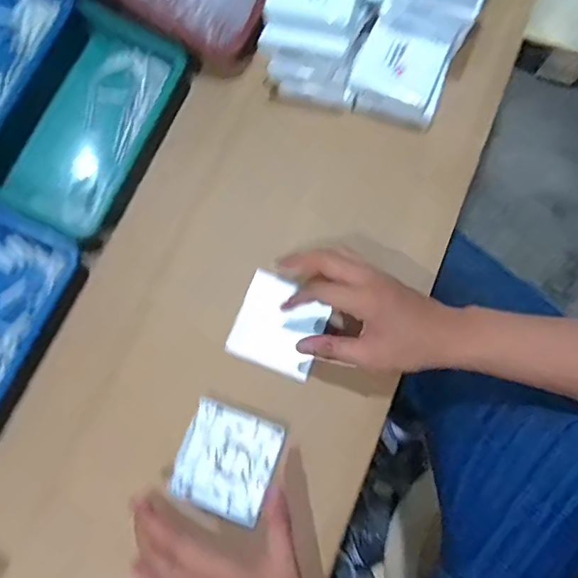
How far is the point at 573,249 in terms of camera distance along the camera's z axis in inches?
51.27

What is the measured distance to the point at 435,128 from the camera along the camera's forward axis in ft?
1.930

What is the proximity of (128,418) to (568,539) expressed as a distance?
44.9cm

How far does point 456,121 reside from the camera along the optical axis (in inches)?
23.61

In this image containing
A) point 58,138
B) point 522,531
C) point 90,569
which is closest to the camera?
point 522,531

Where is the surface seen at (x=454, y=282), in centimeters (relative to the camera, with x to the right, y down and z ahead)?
(17.3, -0.7, 54.4)

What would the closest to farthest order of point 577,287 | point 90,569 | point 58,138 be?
point 90,569 < point 58,138 < point 577,287

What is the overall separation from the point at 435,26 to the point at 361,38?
84 mm

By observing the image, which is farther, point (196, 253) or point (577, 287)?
point (577, 287)

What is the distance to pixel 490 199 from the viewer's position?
1.321 metres

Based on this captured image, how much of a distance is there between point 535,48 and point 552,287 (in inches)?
24.91

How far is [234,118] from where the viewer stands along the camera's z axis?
0.609 meters

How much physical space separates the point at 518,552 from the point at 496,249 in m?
0.981

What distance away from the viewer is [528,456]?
468mm

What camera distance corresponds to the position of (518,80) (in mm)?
1367

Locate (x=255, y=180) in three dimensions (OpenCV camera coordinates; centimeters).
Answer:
(-4.0, -13.0, 62.1)

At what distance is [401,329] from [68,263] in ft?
1.106

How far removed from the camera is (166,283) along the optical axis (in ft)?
2.069

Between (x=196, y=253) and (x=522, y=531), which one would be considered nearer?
(x=522, y=531)

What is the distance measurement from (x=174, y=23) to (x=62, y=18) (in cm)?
11.5

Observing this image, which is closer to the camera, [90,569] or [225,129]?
[90,569]

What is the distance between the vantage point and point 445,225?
565 mm

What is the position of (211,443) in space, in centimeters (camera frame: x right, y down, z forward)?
(-7.3, 14.6, 49.7)
